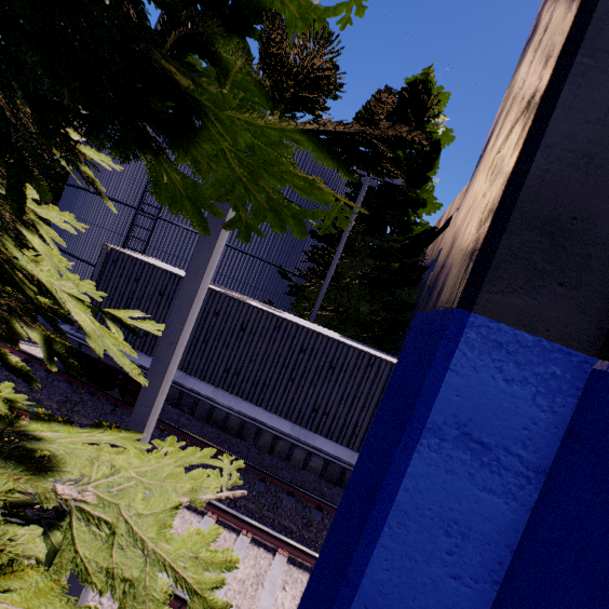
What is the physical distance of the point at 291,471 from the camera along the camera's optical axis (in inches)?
389

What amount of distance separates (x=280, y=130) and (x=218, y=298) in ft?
26.8

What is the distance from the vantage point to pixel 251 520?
6770 mm

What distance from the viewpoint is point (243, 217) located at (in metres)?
2.27

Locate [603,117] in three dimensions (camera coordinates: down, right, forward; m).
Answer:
(-0.69, 1.09, 1.28)

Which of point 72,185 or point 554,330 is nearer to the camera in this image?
point 554,330

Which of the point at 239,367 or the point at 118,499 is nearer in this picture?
the point at 118,499

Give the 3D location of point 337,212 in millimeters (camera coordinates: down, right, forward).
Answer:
(-555, 196, 2084)

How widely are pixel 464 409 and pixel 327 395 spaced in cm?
758

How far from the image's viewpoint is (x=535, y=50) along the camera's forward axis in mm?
1840

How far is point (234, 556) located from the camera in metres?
2.06

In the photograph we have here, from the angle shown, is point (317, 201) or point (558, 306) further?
point (317, 201)

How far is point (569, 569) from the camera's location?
39.5 inches

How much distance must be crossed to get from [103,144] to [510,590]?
297cm

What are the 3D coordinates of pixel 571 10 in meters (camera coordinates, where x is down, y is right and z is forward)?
(-1.20, 1.09, 1.42)

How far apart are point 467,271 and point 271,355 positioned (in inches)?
307

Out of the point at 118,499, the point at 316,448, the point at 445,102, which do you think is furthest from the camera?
the point at 445,102

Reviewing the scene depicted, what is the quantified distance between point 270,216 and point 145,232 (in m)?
15.1

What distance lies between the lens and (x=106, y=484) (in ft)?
7.24

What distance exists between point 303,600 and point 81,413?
29.2 ft

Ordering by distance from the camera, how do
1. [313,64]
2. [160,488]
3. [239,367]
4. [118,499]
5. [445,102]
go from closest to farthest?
[313,64] < [118,499] < [160,488] < [239,367] < [445,102]

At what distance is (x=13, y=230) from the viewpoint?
119 inches

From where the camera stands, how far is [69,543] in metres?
1.80
